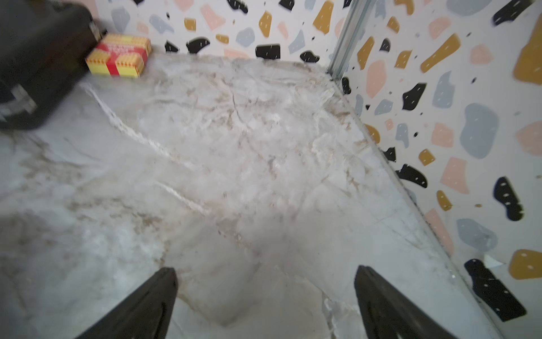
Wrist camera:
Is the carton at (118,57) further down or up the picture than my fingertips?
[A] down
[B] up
B
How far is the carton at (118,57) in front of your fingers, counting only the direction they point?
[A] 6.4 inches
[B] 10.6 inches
B
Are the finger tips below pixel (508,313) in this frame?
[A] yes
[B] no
B
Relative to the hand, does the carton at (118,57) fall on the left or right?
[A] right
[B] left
B
